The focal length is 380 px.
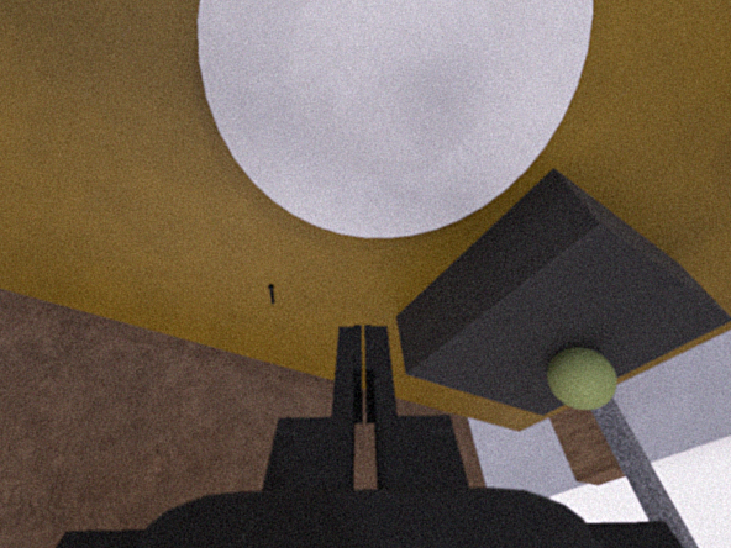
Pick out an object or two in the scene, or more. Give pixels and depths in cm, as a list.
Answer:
- ball (582,378): 35.6 cm
- plate (389,94): 28.3 cm
- box (551,300): 34.0 cm

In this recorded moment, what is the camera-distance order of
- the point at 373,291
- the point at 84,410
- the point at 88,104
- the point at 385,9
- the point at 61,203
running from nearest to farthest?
1. the point at 385,9
2. the point at 88,104
3. the point at 61,203
4. the point at 373,291
5. the point at 84,410

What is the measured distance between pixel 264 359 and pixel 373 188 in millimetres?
304

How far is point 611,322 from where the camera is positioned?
1.218ft

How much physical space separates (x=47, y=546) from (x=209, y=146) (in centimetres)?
43.9

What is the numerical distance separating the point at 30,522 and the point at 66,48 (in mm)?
453

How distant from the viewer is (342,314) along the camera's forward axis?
46.2 centimetres

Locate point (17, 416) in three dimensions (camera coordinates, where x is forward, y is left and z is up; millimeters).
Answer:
(432, 403, -166)

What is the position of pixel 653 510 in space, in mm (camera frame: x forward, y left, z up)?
(1681, -1289, -1061)

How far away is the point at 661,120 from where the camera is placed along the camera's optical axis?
31.8 cm

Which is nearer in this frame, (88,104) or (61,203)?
(88,104)

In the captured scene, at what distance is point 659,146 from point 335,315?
0.359m

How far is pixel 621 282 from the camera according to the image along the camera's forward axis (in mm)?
329

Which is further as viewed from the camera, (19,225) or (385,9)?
(19,225)

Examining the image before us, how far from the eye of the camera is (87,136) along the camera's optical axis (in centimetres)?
29.2

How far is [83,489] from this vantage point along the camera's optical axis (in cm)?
42.4

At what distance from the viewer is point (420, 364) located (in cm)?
39.9

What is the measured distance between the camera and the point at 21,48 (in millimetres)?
250
